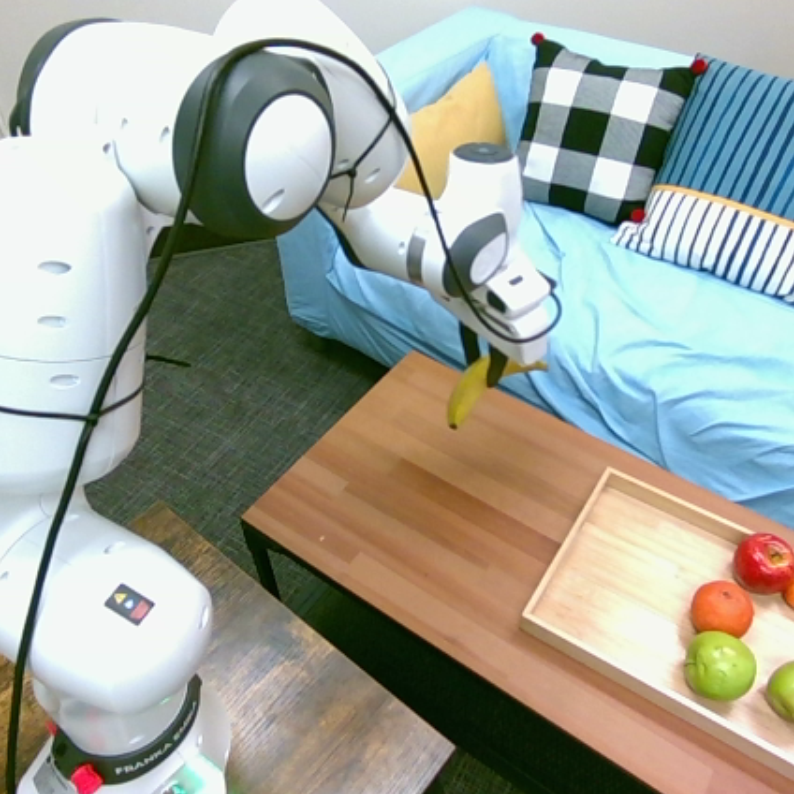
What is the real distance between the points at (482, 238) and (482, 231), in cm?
0.9
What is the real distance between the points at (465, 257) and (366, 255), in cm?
11.8
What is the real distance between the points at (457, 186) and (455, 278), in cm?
10.1
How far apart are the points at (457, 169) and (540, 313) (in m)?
0.21
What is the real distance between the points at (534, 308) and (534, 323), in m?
0.02
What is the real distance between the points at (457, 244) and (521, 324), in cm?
16.4
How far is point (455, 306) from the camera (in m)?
1.02
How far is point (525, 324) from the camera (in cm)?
90.8
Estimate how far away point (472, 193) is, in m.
0.80
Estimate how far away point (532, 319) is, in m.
0.91
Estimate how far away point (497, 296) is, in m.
0.90
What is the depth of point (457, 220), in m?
0.80
